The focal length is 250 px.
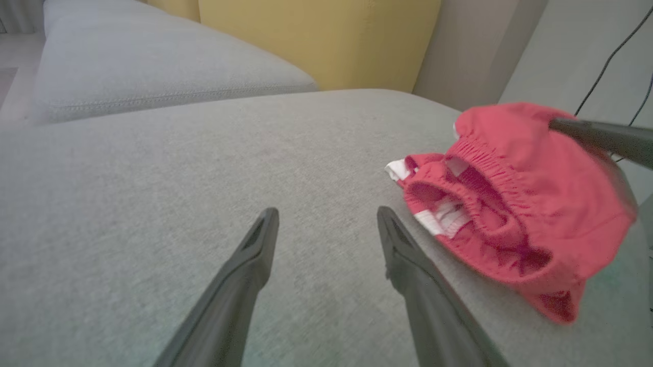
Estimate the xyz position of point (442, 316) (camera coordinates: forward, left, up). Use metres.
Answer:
(0.062, -0.029, -0.030)

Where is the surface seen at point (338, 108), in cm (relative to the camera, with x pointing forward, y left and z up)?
(34.3, -1.6, 11.9)

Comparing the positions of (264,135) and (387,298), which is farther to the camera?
(264,135)

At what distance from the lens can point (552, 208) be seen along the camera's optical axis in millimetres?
141

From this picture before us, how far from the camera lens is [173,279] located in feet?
0.377

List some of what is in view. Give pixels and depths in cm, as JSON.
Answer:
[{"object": "elastic waistband", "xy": [490, 204], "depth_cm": 15.2}]

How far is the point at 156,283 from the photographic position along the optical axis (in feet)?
0.367

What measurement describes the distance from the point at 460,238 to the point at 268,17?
92.8 centimetres

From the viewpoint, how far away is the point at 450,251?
0.485 ft

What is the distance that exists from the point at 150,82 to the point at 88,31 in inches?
17.46

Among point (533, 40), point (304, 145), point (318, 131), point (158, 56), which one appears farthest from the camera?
point (533, 40)

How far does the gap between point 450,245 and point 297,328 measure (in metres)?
0.098

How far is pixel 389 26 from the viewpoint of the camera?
1.941 ft

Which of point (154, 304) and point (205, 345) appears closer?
point (205, 345)

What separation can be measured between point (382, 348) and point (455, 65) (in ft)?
2.682

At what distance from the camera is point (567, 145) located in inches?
7.30

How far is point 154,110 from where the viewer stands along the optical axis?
268 mm

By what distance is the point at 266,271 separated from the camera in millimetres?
83
